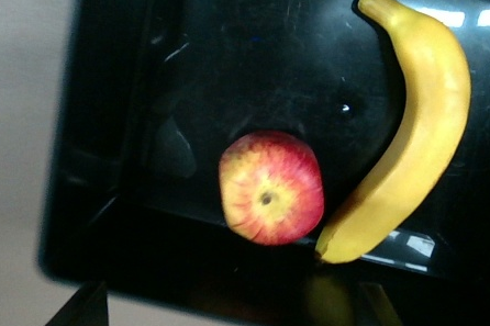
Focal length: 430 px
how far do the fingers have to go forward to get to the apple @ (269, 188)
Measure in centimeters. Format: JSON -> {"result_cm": 9.4}
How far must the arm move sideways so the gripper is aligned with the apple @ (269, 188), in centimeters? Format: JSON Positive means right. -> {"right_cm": 1.6}
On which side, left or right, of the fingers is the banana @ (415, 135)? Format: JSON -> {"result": "right"}
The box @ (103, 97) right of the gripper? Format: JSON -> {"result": false}
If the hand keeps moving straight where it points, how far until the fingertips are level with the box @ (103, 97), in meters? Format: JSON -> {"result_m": 0.102}
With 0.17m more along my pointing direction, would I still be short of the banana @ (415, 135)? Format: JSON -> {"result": false}
